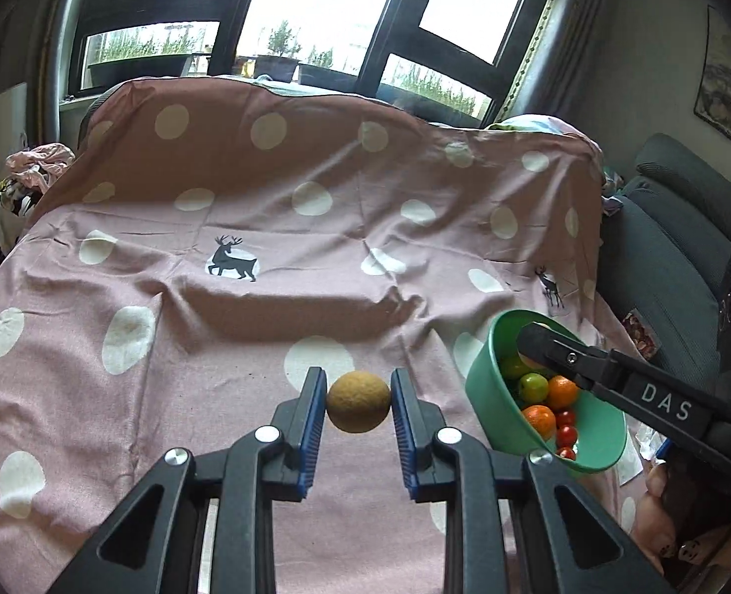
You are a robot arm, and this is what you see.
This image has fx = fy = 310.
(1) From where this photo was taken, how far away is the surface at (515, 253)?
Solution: ~56.7 centimeters
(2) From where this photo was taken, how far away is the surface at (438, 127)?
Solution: ~59.0 centimeters
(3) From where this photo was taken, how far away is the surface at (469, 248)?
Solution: ~55.0 centimeters
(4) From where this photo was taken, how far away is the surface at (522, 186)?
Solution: ~57.8 centimeters
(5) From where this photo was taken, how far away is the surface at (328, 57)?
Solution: ~94.2 centimeters
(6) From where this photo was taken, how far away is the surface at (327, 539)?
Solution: ~16.1 centimeters
